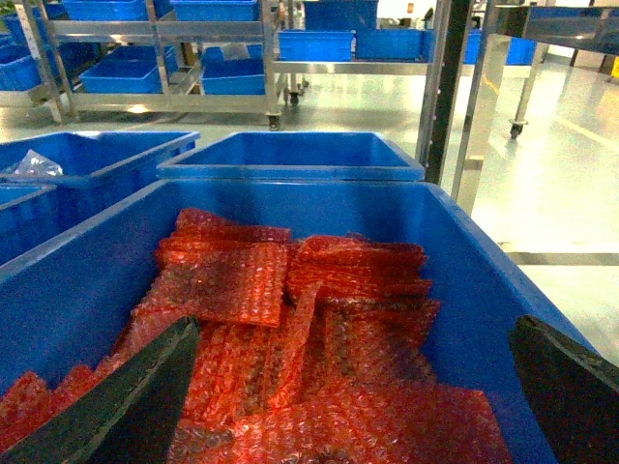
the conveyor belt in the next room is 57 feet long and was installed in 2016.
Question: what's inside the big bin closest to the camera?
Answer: a pile of netted, mesh-like stuff

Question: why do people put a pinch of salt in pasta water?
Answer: it seasons the pasta as it cooks so it tastes less bland.

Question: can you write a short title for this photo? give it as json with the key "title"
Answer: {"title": "a bin of mesh in a storage area"}

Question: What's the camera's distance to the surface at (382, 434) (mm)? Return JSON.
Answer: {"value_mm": 214}

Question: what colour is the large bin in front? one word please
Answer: blue

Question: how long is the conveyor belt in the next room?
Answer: the conveyor belt in the next room is 57 feet long.

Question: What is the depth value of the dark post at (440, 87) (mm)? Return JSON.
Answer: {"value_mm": 690}

